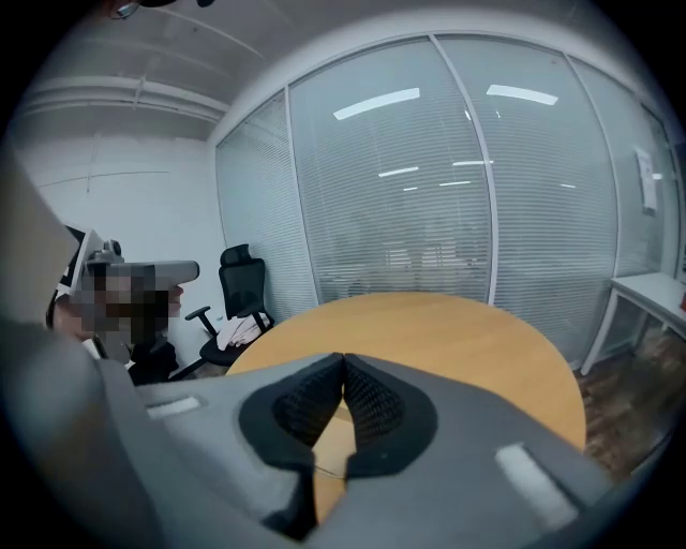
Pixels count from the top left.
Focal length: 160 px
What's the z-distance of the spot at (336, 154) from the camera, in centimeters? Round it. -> 85 cm
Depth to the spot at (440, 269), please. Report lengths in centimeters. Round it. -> 80 cm
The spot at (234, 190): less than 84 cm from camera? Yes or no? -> no
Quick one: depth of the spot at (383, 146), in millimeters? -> 739 mm
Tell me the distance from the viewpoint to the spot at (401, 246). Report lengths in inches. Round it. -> 34 in
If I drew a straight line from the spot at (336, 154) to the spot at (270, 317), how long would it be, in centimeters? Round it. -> 130 cm
